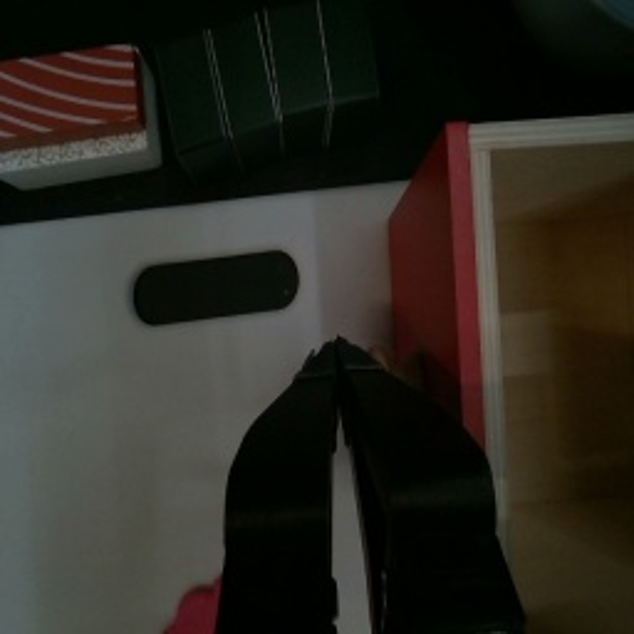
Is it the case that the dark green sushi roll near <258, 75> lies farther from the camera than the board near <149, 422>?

no

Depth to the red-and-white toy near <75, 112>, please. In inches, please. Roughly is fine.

approx. 7 in

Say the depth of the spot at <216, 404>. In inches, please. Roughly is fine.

approx. 8 in

